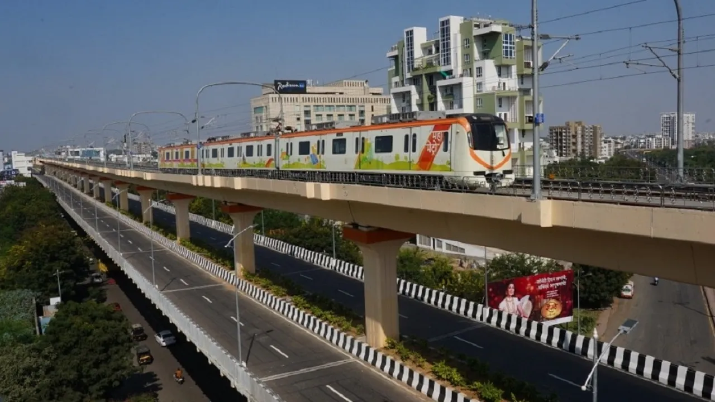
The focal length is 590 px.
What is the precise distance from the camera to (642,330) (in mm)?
40406

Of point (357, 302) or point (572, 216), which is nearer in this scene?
point (572, 216)

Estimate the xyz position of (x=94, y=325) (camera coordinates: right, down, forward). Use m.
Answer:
(-13.49, 6.41, 30.12)

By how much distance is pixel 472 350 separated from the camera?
79.5 feet

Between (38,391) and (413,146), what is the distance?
20853mm

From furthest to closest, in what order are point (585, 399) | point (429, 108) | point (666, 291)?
point (429, 108), point (666, 291), point (585, 399)

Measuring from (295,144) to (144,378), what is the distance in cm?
1618

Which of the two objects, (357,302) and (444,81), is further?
(444,81)

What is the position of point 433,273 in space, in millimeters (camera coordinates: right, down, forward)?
(5756, 5543, 44625)

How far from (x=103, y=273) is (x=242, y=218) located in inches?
1203

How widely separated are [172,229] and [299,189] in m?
44.5

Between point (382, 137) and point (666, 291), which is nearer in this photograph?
point (382, 137)

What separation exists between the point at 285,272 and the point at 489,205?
2810cm

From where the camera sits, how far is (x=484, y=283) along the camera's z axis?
128 feet

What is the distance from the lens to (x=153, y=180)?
5562cm

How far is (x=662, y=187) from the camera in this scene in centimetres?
1282

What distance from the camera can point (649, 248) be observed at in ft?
44.7

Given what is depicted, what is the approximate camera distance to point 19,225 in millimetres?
76938

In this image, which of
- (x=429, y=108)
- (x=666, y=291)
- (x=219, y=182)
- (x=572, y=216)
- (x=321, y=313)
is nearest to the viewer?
(x=572, y=216)

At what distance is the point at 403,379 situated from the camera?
70.0 ft

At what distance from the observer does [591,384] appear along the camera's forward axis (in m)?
19.7

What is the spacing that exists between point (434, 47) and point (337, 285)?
3547 cm

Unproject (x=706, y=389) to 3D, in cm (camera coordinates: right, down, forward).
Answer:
(1113, 600, 1869)
